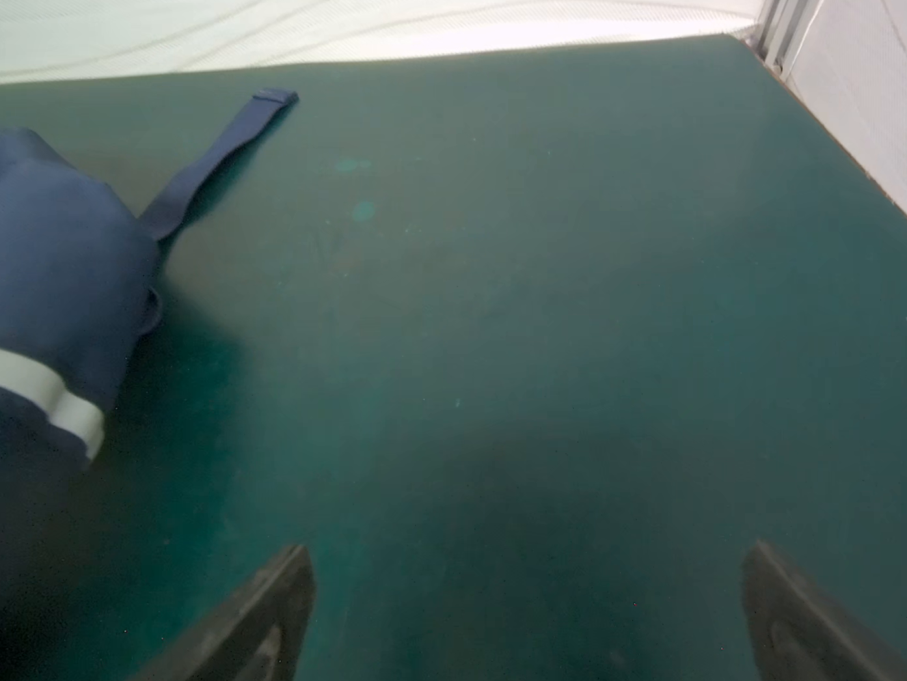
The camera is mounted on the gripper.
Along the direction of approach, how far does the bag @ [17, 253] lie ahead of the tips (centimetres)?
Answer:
approx. 8.5cm
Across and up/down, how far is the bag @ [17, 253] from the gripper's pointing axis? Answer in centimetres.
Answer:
left by 17.1cm and up by 3.8cm
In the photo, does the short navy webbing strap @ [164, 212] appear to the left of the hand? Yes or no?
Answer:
yes
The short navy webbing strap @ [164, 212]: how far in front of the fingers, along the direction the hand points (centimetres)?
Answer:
approx. 18.3cm
